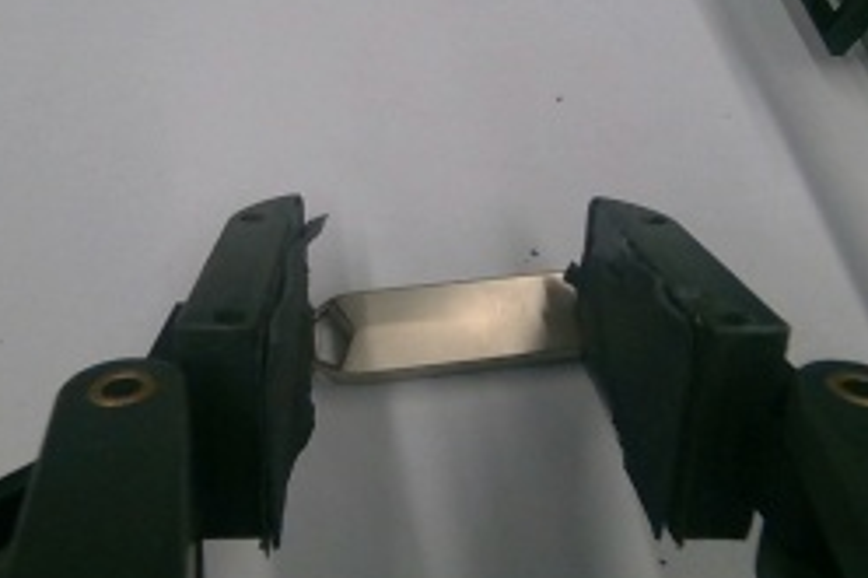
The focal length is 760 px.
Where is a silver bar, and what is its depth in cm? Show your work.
Position in the image: (414, 331)
Edges: (440, 286), (450, 373)
Apparent span = √((450 − 440)² + (373 − 286)²) = 88 px
True span ≈ 1.1 cm
Distance = focal length × true span / apparent span = 760 × 1.1 / 88 = 9.5 cm
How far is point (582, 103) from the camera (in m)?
0.13
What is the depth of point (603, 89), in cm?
13.3
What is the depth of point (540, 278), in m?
0.10
